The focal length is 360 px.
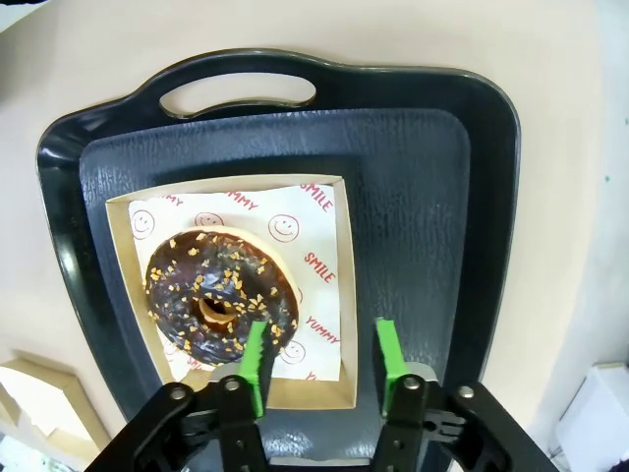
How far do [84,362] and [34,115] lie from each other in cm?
22.9

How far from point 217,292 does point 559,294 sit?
0.740ft

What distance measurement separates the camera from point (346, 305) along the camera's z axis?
20.4cm

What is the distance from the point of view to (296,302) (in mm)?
193

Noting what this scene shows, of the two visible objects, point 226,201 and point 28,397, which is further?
point 28,397

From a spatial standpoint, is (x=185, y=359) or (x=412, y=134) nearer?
(x=412, y=134)

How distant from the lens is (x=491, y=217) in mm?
176

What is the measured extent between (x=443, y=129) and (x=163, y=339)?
8.37 inches

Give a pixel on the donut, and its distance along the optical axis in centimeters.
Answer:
(218, 296), 18.4 centimeters

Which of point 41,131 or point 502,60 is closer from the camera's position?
point 502,60

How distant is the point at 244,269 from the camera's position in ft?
0.586

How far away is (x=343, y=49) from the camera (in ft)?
0.552

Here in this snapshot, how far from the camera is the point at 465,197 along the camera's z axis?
188 mm

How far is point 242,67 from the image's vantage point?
0.149 metres

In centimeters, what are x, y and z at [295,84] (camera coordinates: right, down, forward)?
(-1.1, -8.4, 17.3)

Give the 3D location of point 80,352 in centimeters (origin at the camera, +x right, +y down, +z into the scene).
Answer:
(-22.4, 10.3, 27.7)

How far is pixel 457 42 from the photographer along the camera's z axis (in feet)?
0.524

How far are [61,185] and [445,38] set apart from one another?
25.4 cm
